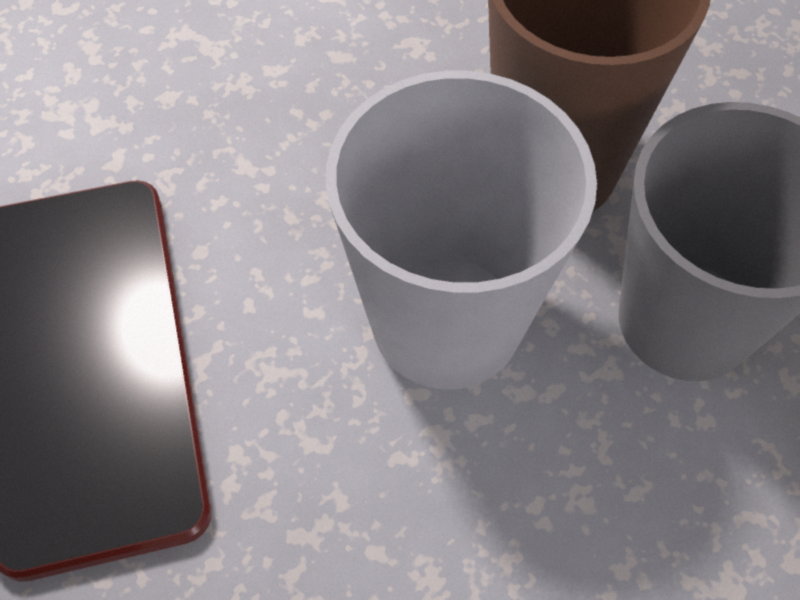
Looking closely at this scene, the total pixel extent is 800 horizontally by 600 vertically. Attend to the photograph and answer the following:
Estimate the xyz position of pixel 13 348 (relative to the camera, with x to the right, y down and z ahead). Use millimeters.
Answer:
(-133, 17, 356)

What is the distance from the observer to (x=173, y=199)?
397 millimetres

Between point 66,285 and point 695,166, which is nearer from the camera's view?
point 695,166

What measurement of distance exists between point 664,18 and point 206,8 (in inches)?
7.91

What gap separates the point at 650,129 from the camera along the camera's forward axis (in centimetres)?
41.4

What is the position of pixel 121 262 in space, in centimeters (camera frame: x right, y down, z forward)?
(-10.1, -1.4, 37.3)

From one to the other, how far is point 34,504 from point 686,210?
237 mm

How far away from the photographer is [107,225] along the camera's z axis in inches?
15.00

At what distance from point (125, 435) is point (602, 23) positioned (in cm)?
21.9

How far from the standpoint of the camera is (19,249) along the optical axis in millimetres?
376

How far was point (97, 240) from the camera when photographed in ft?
1.239

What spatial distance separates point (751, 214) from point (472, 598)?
0.519ft

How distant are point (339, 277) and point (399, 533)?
9.8 centimetres

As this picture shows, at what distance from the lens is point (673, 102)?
1.380 feet

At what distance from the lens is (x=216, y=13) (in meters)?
0.443

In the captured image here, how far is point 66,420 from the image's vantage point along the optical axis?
13.53 inches

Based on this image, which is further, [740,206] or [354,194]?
[740,206]

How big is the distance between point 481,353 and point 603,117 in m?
0.084

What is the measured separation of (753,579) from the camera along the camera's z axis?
328mm

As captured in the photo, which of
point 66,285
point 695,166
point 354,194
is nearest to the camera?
point 354,194

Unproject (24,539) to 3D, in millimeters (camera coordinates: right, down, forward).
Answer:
(-118, 75, 324)

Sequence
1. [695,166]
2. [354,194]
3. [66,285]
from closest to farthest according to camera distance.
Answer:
[354,194] → [695,166] → [66,285]
